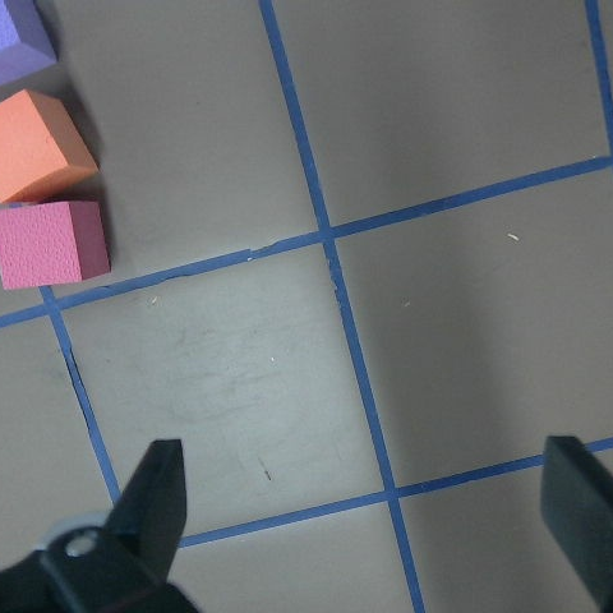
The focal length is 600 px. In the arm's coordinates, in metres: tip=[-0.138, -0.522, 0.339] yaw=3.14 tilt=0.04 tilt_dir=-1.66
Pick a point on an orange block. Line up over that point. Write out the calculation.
Orange block: pixel (23, 143)
Where the gripper would land: (341, 282)
Gap right in the picture ≈ -0.227 m
Gap up in the picture ≈ 0.112 m
Picture right, in the arm's axes = (cos(yaw), sin(yaw)) = (cos(3.14), sin(3.14)) = (-1.000, 0.002)
Picture up, in the arm's axes = (-sin(yaw), cos(yaw)) = (-0.002, -1.000)
Move = gap right × picture right + gap up × picture up = -0.227 × (-1.000, 0.002) + 0.112 × (-0.002, -1.000) = (0.227, -0.112) m
Target = tip + move = (-0.138, -0.522) + (0.227, -0.112) = (0.089, -0.634) m
Distance to move = √(0.227² + (-0.112)²) = 0.253 m
Lined up before moving (within 0.02 m)? 0.253 ≥ 0.02, so no
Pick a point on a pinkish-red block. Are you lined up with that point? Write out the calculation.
Pinkish-red block: pixel (49, 243)
Where the gripper would land: (341, 282)
Gap right in the picture ≈ -0.215 m
Gap up in the picture ≈ 0.040 m
Picture right, in the arm's axes = (cos(yaw), sin(yaw)) = (cos(3.14), sin(3.14)) = (-1.000, 0.002)
Picture up, in the arm's axes = (-sin(yaw), cos(yaw)) = (-0.002, -1.000)
Move = gap right × picture right + gap up × picture up = -0.215 × (-1.000, 0.002) + 0.040 × (-0.002, -1.000) = (0.215, -0.040) m
Target = tip + move = (-0.138, -0.522) + (0.215, -0.040) = (0.077, -0.562) m
Distance to move = √(0.215² + (-0.040)²) = 0.219 m
Lined up (within 0.02 m)? 0.219 ≥ 0.02, so no
